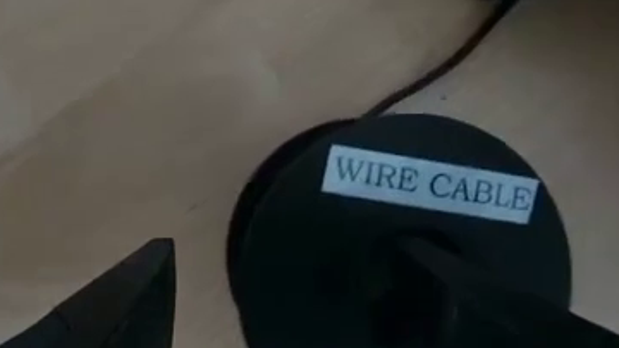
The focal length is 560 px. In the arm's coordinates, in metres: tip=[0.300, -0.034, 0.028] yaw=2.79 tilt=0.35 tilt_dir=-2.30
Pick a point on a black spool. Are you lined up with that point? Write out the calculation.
Black spool: at (420, 197)
Where the gripper would land: (285, 264)
Offset right in the image ≈ 0.027 m
Offset up in the image ≈ 0.013 m
Image right, in the arm's axes = (cos(yaw), sin(yaw)) = (cos(2.79), sin(2.79)) = (-0.939, 0.344)
Image up, in the arm's axes = (-sin(yaw), cos(yaw)) = (-0.344, -0.939)
Move = offset right × image right + offset up × image up = 0.027 × (-0.939, 0.344) + 0.013 × (-0.344, -0.939) = (-0.030, -0.003) m
New position = tip + move = (0.300, -0.034) + (-0.030, -0.003) = (0.270, -0.037) m
Length of the move = √((-0.030)² + (-0.003)²) = 0.030 m
Lined up (within 0.02 m)? 0.030 ≥ 0.02, so no
